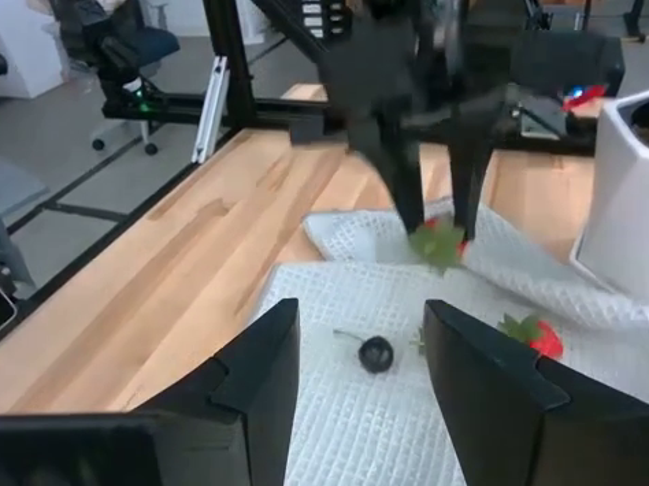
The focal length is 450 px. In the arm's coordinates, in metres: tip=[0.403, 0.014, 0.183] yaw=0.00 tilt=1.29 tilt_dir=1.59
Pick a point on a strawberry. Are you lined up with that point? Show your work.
Strawberry: pixel (529, 330)
Where the gripper would land, going straight down: below the picture
Error right in the picture ~ 0.113 m
Error up in the picture ~ 0.131 m
Picture right, in the arm's axes = (cos(yaw), sin(yaw)) = (cos(0.00), sin(0.00)) = (1.000, 0.000)
Picture up, in the arm's axes = (-sin(yaw), cos(yaw)) = (0.000, 1.000)
Move = error right * picture right + error up * picture up = 0.113 * (1.000, 0.000) + 0.131 * (0.000, 1.000) = (0.113, 0.131) m
Target = tip + move = (0.403, 0.014) + (0.113, 0.131) = (0.516, 0.145) m
Length of the move = sqrt(0.113**2 + 0.131**2) = 0.173 m
Lined up (within 0.02 m)? 0.173 >= 0.02, so no
